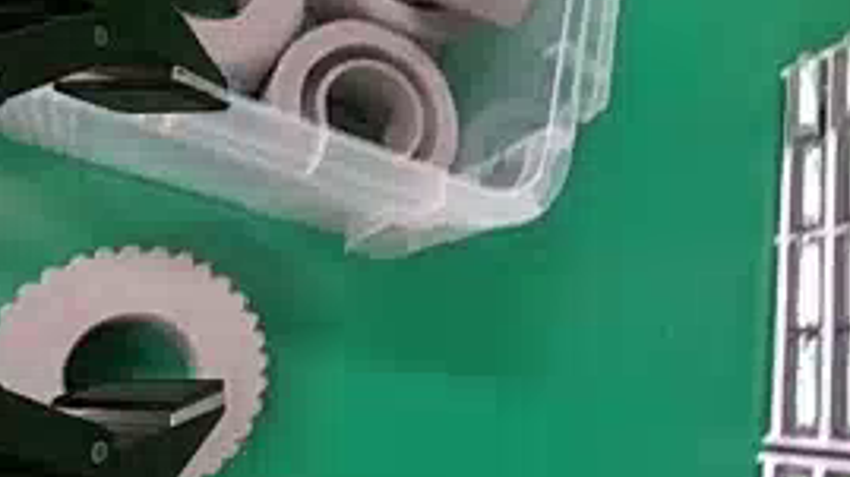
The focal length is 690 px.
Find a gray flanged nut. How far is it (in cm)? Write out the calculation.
Position in the image: (352, 67)
Opposite edges: (289, 52), (455, 114)
Size in the image = sqrt((455 - 289)^2 + (114 - 52)^2) = 177 px
Actual size: about 8.9 cm
Depth = focal length * actual size / size in the image = 690 * 8.9 / 177 = 34.7 cm
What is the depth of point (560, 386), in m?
0.440
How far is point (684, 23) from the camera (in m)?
0.563
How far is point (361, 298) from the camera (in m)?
0.383
